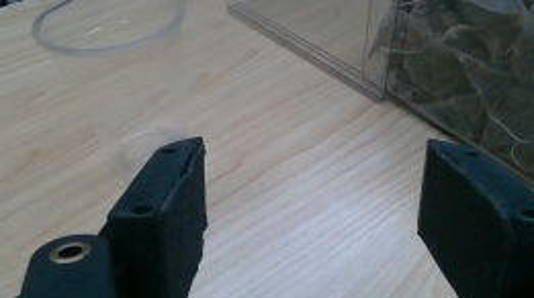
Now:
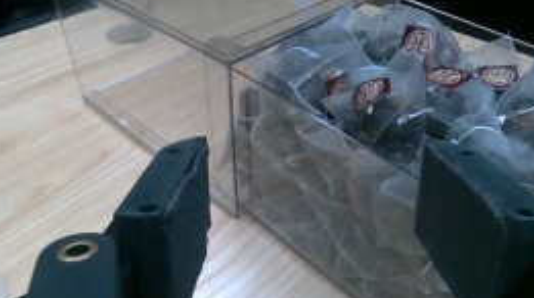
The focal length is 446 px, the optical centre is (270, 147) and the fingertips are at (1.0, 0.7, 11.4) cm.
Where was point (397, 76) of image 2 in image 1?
out of view
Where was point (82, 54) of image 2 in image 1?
out of view
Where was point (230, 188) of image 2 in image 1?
[379, 74]
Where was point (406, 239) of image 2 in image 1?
out of view
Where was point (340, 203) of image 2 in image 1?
[500, 69]
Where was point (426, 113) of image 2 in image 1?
out of view
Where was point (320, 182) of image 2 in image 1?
[481, 51]
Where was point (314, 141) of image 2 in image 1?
[483, 5]
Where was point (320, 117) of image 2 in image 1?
out of view
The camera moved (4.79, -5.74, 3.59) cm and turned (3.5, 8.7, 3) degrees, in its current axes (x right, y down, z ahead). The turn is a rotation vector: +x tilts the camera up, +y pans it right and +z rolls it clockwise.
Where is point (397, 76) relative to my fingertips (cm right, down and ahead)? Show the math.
In image 1: out of view, so can't triangulate
Depth by eye ≈ 18.9 cm
Right of the camera = (x - centre x) * depth / focal length = (397 - 270) * 18.9 / 446 = 5.4 cm
Down from the camera = (y - centre y) * depth / focal length = (76 - 147) * 18.9 / 446 = -3.0 cm
Offset = (right, down, depth) - fingertips = (5.4, -3.0, 18.9) - (1.0, 0.7, 11.4) = (4.4, -3.7, 7.5) cm
If I closed now, would that point be between the fingertips? no
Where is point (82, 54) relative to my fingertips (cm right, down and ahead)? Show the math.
In image 1: out of view, so can't triangulate
Depth by eye ≈ 31.9 cm
Right of the camera = (x - centre x) * depth / focal length = (82 - 270) * 31.9 / 446 = -13.4 cm
Down from the camera = (y - centre y) * depth / focal length = (54 - 147) * 31.9 / 446 = -6.7 cm
Offset = (right, down, depth) - fingertips = (-13.4, -6.7, 31.9) - (1.0, 0.7, 11.4) = (-14.4, -7.4, 20.5) cm
If I closed now, would that point be between the fingertips? no
